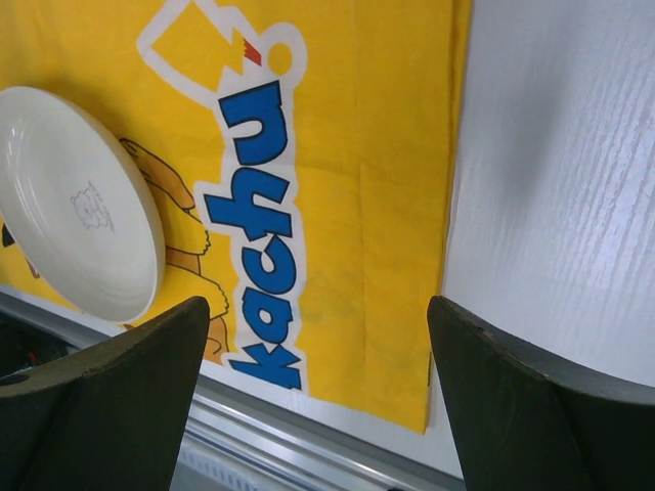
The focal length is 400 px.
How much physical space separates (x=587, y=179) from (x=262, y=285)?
0.206 m

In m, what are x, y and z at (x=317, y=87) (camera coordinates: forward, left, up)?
(0.210, 0.005, 0.085)

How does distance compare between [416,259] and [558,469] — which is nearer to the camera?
[558,469]

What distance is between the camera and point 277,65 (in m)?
0.215

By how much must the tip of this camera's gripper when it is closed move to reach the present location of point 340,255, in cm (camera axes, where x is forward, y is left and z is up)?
(9.9, -1.2, 1.6)

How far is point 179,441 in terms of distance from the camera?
0.119 m

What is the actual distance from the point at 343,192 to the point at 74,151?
231 mm

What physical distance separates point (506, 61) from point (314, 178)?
0.112 meters

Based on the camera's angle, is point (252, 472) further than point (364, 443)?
Yes

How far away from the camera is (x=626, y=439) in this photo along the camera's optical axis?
53 mm

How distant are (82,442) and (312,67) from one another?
19.1cm

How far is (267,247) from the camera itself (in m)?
0.271

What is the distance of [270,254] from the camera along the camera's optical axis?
0.895 ft

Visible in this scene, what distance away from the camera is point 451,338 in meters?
0.123

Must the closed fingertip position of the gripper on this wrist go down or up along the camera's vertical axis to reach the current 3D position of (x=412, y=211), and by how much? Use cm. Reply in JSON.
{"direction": "up", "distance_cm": 4.0}

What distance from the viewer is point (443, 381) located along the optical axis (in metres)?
0.132

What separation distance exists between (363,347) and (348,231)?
84 millimetres

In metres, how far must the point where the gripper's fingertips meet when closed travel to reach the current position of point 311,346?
0.152

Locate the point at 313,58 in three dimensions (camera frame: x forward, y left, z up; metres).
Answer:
(0.205, 0.007, 0.098)

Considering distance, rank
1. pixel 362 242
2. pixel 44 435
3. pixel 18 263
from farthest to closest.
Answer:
pixel 18 263, pixel 362 242, pixel 44 435

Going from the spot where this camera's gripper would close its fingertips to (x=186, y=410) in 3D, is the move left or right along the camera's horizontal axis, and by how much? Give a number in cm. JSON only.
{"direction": "left", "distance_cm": 4.1}

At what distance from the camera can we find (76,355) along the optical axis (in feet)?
0.294

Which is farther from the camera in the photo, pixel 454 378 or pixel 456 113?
pixel 456 113

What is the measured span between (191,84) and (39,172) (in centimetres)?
20.0

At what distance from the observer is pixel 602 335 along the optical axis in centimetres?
19.9

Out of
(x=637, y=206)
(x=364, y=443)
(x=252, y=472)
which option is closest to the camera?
(x=637, y=206)

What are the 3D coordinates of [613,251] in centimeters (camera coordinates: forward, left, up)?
(18.2, -13.1, -0.1)
